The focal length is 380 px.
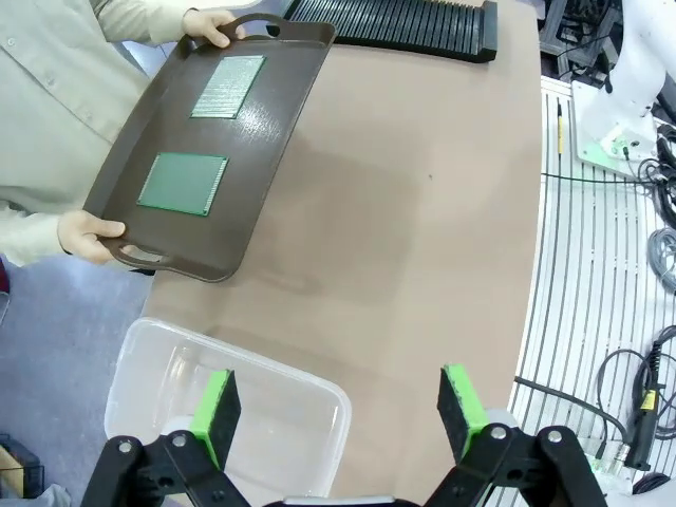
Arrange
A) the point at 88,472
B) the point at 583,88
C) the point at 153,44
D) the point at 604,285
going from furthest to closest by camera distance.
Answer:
the point at 88,472 > the point at 583,88 > the point at 604,285 > the point at 153,44

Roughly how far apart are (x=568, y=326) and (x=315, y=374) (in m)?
0.473

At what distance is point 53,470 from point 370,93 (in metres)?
2.178

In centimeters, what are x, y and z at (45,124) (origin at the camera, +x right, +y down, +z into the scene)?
(-42.5, -19.5, 41.1)

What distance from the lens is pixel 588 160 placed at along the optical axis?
2.276 ft

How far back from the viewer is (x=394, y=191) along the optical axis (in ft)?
1.937

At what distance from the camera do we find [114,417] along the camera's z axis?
45.0cm

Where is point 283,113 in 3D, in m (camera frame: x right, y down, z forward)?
(-0.069, -0.183, 0.454)

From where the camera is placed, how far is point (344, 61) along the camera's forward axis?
689mm

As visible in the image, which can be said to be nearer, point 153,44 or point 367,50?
point 153,44

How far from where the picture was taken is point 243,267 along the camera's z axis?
0.585 meters

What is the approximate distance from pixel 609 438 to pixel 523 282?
0.388 metres

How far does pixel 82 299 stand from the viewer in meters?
1.589

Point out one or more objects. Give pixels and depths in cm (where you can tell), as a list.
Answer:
- clear box [238, 433]
- black rack [407, 21]: 68.4 cm

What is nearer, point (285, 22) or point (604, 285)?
point (285, 22)

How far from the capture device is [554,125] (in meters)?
0.750

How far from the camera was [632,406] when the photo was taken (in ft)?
1.794

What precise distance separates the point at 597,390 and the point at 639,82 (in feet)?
1.962
